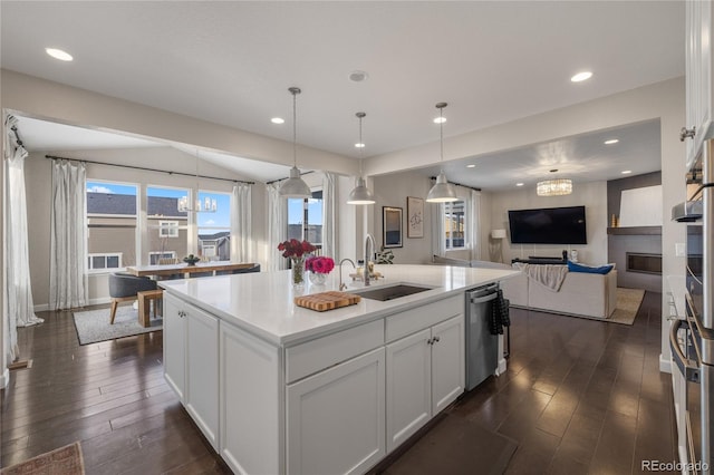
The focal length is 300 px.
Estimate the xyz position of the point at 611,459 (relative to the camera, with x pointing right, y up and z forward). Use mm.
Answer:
(1443, -1259, 1711)

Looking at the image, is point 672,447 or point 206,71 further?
point 206,71

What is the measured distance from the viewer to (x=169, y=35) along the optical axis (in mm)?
2074

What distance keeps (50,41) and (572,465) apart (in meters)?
4.30

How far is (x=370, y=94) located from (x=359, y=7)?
1.16m

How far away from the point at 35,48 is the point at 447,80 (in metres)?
3.20

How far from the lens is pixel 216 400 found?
5.34 feet

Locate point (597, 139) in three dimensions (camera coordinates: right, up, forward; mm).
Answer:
(3417, 1387, 4297)

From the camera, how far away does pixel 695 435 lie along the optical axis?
88 cm

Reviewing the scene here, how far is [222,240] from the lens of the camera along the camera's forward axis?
7.55 m

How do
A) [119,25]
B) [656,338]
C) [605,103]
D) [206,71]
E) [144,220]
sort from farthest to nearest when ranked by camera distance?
[144,220], [656,338], [605,103], [206,71], [119,25]

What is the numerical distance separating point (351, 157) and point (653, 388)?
465 centimetres

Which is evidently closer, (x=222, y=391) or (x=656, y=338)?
(x=222, y=391)

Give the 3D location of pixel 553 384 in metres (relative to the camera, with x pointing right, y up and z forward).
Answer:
(1.66, -1.23, 2.54)

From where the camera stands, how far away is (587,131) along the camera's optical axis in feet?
10.3

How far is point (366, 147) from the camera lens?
480 centimetres

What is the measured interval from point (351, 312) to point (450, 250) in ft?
21.9

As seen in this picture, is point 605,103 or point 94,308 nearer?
point 605,103

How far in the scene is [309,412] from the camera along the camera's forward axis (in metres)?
1.29

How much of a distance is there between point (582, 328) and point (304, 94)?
14.6 feet

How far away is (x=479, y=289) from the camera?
2.45 meters

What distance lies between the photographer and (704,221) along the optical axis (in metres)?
0.77

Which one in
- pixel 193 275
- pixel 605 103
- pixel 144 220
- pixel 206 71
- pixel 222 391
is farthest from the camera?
pixel 144 220
